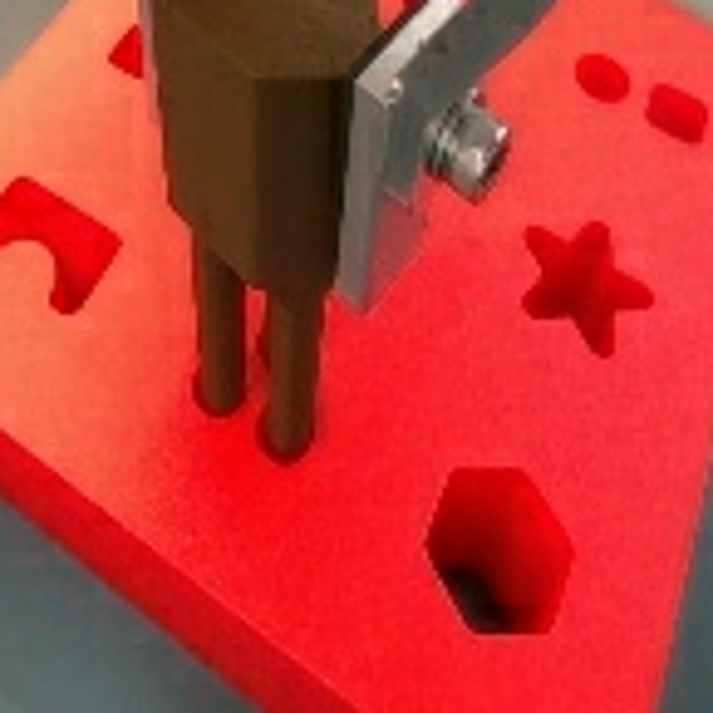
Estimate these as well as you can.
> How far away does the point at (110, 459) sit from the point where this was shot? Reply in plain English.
Measured from the camera, the point at (110, 459) is 18.8 cm away.
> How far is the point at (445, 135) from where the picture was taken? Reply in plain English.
The point at (445, 135) lies at roughly 11.7 cm from the camera.
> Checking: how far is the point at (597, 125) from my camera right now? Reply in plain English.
The estimated depth of the point at (597, 125) from the camera is 26.1 cm.
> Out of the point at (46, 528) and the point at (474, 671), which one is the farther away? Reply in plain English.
In this photo, of the point at (46, 528) and the point at (474, 671), the more distant one is the point at (46, 528).
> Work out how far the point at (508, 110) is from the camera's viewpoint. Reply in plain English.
The image puts the point at (508, 110) at a depth of 25.9 cm.
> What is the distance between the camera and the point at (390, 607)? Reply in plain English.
The image puts the point at (390, 607) at a depth of 18.3 cm.
